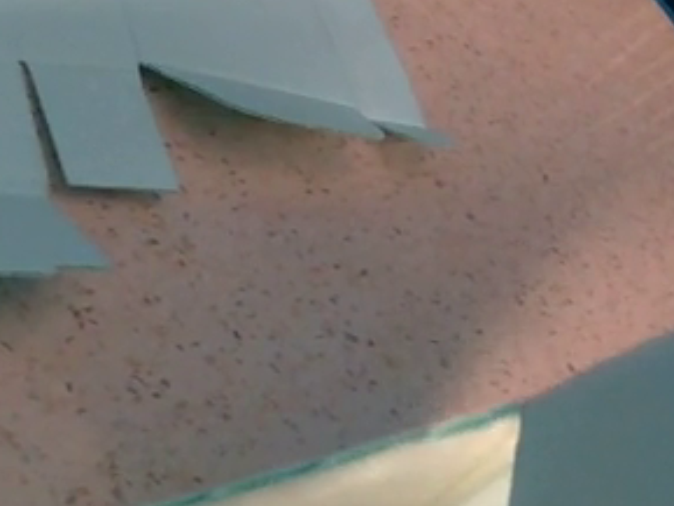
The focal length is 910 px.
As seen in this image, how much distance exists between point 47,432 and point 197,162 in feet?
0.349

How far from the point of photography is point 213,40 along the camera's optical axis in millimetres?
311

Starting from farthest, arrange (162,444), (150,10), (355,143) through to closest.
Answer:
(355,143) → (150,10) → (162,444)

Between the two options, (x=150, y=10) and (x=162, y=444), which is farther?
(x=150, y=10)

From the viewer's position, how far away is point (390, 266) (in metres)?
0.314

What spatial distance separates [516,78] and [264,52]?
0.569 feet

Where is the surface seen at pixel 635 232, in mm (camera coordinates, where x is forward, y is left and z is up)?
(456, -138, 10)

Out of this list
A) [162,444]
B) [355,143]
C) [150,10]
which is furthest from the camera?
[355,143]

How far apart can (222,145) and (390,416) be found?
0.321ft

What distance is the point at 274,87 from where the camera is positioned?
12.47 inches

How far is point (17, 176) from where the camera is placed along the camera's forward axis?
224 millimetres

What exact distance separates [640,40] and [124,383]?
485 mm

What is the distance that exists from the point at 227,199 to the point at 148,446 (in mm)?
89

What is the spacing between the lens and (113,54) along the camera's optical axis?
27.1cm

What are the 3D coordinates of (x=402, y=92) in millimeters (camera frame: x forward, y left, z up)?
(378, -25, 65)

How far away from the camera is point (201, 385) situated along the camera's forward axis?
23.4 cm

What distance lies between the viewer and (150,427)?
21.6 cm

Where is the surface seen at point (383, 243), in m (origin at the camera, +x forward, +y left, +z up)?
(0.318, -0.015, 0.003)

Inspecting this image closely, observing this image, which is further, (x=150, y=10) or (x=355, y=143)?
(x=355, y=143)

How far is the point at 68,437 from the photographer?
0.657 feet

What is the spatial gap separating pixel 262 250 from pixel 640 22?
0.439 m

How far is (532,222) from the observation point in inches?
15.56
